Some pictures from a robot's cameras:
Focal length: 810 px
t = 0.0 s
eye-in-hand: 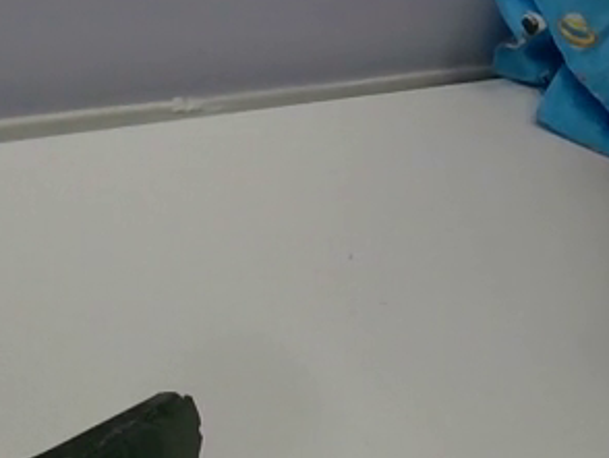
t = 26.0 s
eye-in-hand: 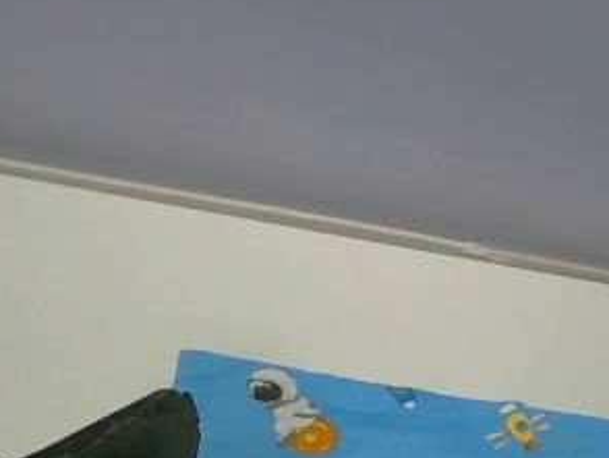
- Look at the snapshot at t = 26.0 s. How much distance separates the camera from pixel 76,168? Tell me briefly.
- Somewhere near 74.0 centimeters.
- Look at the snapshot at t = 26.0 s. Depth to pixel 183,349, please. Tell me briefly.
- Somewhere near 59.3 centimeters.
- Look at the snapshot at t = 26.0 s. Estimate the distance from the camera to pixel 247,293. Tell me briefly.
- Approximately 66.2 centimeters.
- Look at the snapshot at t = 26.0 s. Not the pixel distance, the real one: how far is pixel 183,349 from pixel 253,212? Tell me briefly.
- Straight line: 19.3 centimeters.
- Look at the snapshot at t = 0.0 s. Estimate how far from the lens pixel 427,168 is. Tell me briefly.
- Depth: 73.8 centimeters.
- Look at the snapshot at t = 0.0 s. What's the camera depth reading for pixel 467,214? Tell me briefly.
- 69.7 centimeters from the camera.
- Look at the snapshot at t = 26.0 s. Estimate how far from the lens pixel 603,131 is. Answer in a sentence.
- It's about 73.2 centimeters away.
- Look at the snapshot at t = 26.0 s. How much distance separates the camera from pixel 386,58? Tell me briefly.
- Approximately 68.5 centimeters.
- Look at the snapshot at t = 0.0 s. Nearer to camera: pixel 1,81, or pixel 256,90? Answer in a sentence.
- I'd say pixel 1,81.
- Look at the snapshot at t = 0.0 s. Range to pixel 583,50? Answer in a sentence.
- The depth is 84.2 centimeters.
